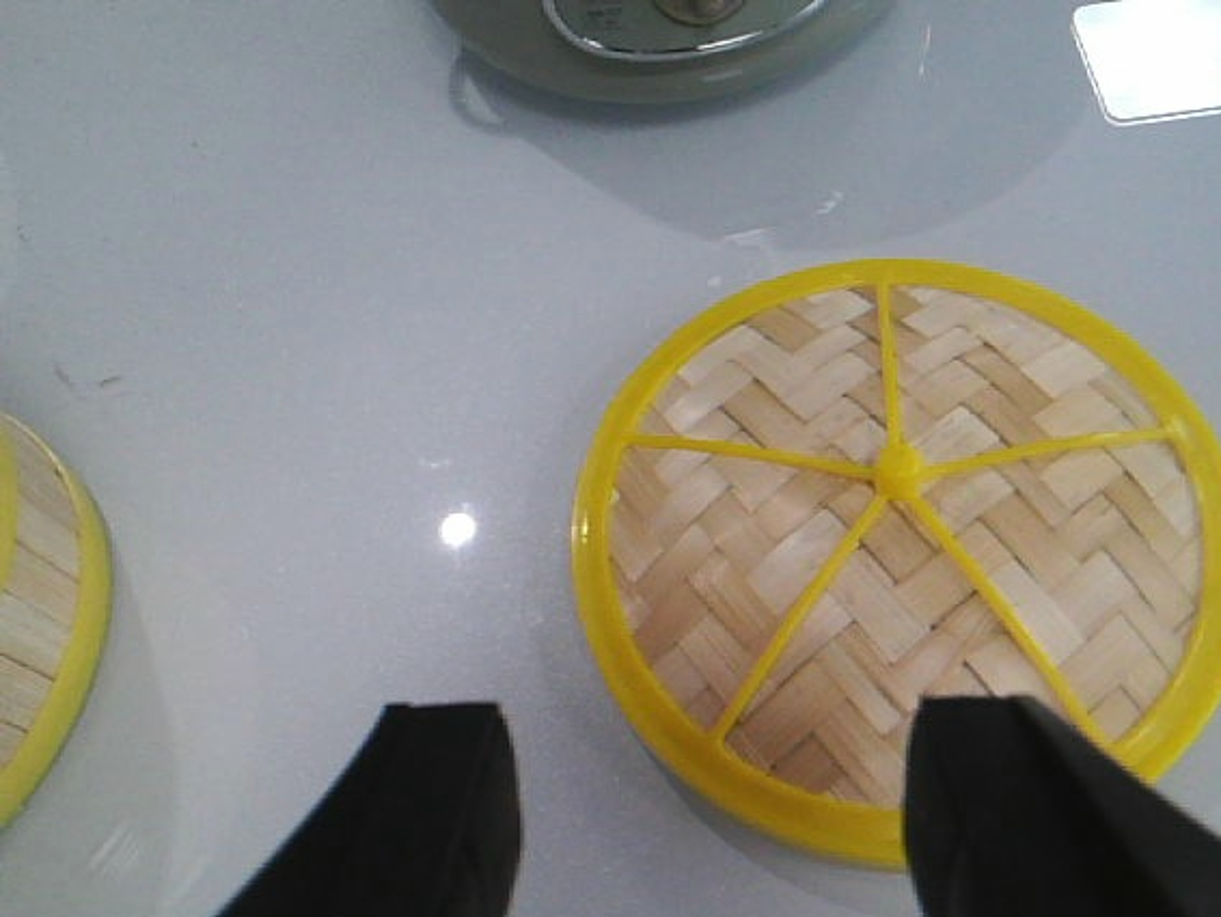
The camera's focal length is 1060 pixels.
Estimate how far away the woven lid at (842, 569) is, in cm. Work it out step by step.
Physical size ~ 21.5 cm
Opposite edges: (598, 654), (1212, 442)
Size in pixels = sqrt((1212 - 598)**2 + (654 - 442)**2) = 650 px
Depth = focal length * physical size / size in pixels = 1060 * 21.5 / 650 = 35.1 cm
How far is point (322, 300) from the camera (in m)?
0.453
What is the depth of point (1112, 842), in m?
0.082
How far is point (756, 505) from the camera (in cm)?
34.5
